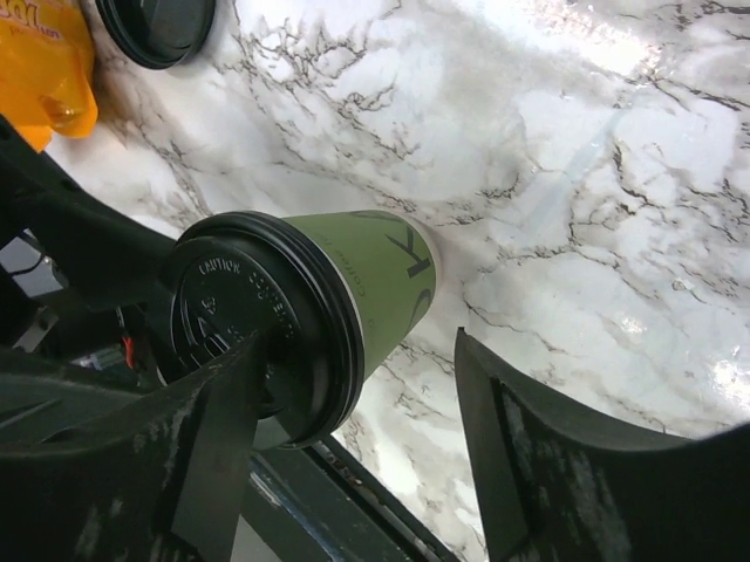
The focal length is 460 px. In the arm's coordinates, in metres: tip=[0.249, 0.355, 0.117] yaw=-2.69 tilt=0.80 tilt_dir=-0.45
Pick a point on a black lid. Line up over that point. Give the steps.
Black lid: pixel (159, 34)
Spot straight below the gripper: (363, 341)
Gap right in the image ≈ -0.214 m
Gap up in the image ≈ 0.136 m
Image right, in the arm's axes = (cos(yaw), sin(yaw)) = (cos(-2.69), sin(-2.69)) = (-0.900, -0.436)
Image up, in the arm's axes = (-sin(yaw), cos(yaw)) = (0.436, -0.900)
Move = gap right · image right + gap up · image up = -0.214 · (-0.900, -0.436) + 0.136 · (0.436, -0.900) = (0.252, -0.029) m
Target = tip + move = (0.249, 0.355) + (0.252, -0.029) = (0.501, 0.326) m
Distance to move = √(0.252² + (-0.029)²) = 0.254 m
Lined up to begin with (within 0.02 m)? 0.254 ≥ 0.02, so no
